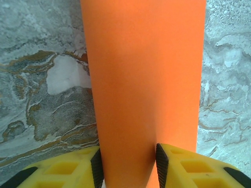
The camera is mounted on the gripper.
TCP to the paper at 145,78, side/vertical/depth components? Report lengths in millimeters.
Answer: 8 mm right, 45 mm up and 5 mm forward, gripper frame.
